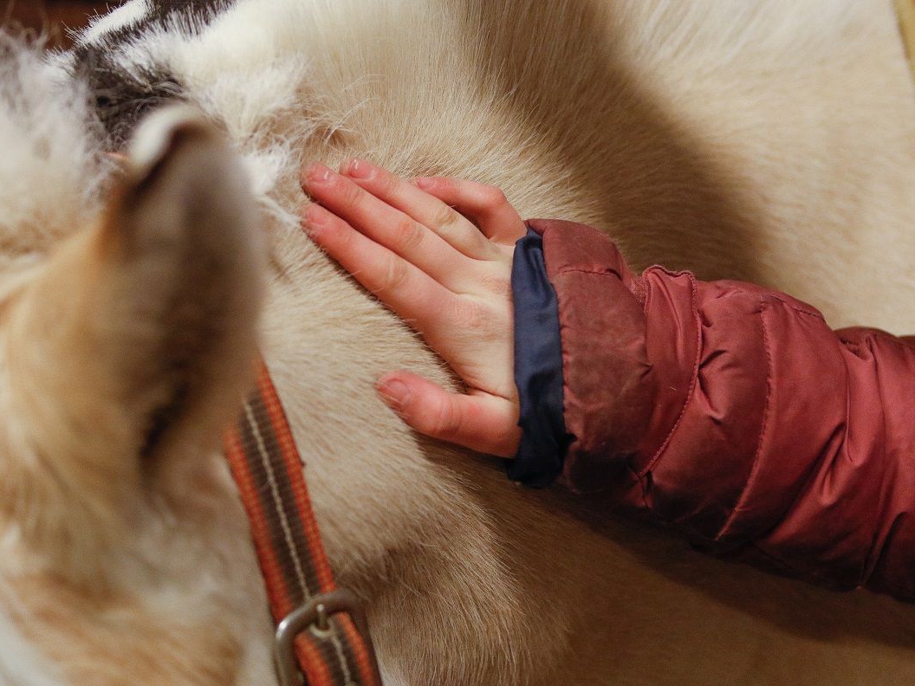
how long the navy blue cuff at (536, 366) is? Roughly is fine. Around 10 centimetres, longest side.
